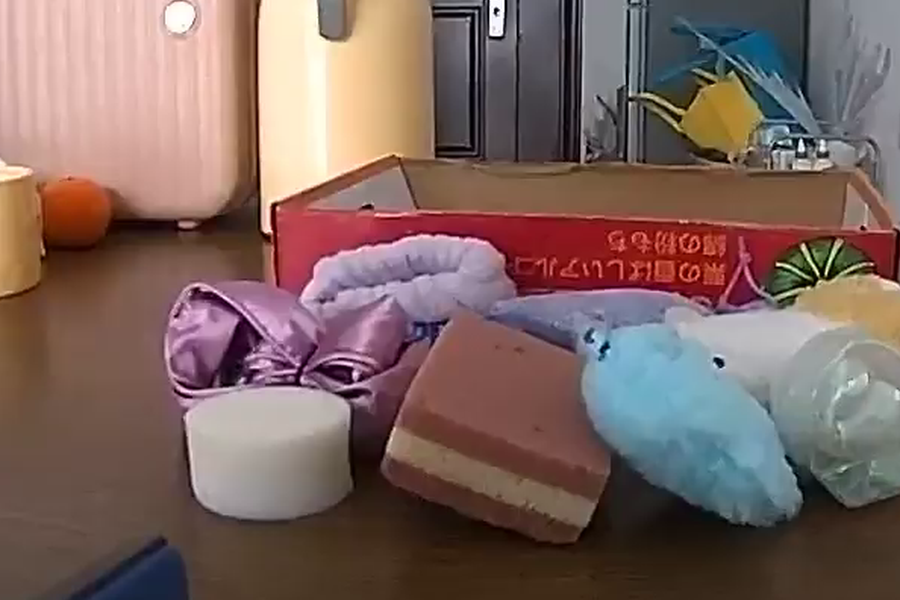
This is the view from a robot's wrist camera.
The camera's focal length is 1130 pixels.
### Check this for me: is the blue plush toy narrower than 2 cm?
No

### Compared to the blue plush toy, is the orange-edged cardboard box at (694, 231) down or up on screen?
Up

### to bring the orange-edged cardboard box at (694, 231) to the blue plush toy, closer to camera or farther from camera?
Closer

